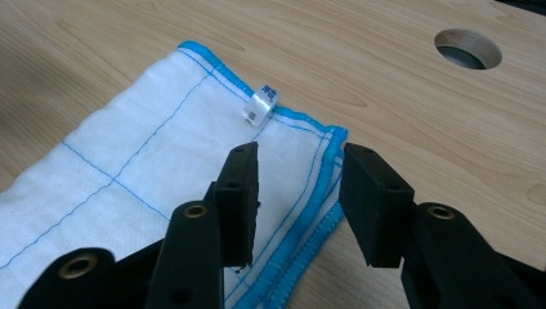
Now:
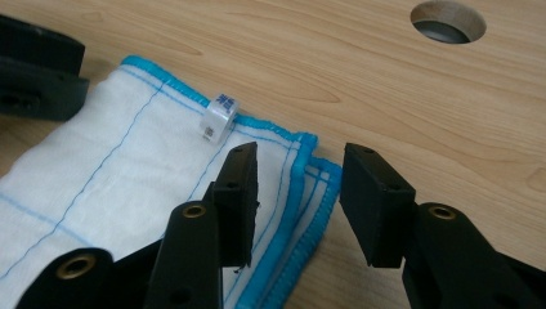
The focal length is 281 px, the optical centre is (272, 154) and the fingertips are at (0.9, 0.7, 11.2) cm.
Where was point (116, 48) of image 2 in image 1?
[168, 35]
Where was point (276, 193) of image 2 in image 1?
[307, 175]
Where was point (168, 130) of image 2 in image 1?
[215, 110]
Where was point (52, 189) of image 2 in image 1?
[113, 148]
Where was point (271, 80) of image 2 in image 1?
[305, 80]
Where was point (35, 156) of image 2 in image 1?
[100, 117]
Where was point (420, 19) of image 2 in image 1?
[442, 44]
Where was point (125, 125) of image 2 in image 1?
[178, 100]
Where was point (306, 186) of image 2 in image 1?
[332, 174]
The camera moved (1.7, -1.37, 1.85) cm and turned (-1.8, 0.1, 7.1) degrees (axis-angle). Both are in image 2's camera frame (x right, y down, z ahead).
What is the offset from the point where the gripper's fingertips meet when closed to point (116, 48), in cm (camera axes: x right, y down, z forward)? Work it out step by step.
Same point in image 1: (168, 35)
Lens distortion: small
Corrected for the turn = (168, 35) rotated by (1.8, -0.1, -7.1) degrees = (151, 38)
Disparity in x = 151 − 116 = 35 px
Pixels from centre = 151 − 272 = -121 px
Depth = (focal length × move right − pixels from centre × move ahead) / disparity = (281 × 1.7 − (-121) × 1.85) / 35 = (477.7 − (-223.85)) / 35 = 701.55 / 35 = 20.0 cm
Right of the camera ≈ -11.2 cm
Down from the camera ≈ -7.7 cm
Offset = (right, down, depth) − fingertips = (-11.2, -7.7, 20.0) − (0.9, 0.7, 11.2) = (-12.1, -8.4, 8.8) cm
If I closed now, would that point be between the fingertips? no
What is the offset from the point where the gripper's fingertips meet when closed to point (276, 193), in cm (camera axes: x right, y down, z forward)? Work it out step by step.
Same point in image 1: (307, 175)
Lens distortion: small
Corrected for the turn = (307, 175) rotated by (1.8, -0.1, -7.1) degrees = (308, 162)
Disparity in x = 308 − 276 = 32 px
Pixels from centre = 308 − 272 = 36 px
Depth = (focal length × move right − pixels from centre × move ahead) / disparity = (281 × 1.7 − 36 × 1.85) / 32 = (477.7 − 66.6) / 32 = 411.1 / 32 = 12.8 cm
Right of the camera = (x − centre x) × depth / focal length = (276 − 272) × 12.8 / 281 = 0.2 cm
Down from the camera = (y − centre y) × depth / focal length = (193 − 154) × 12.8 / 281 = 1.8 cm
Offset = (right, down, depth) − fingertips = (0.2, 1.8, 12.8) − (0.9, 0.7, 11.2) = (-0.7, 1.1, 1.6) cm
If I closed now, would that point be between the fingertips? maybe
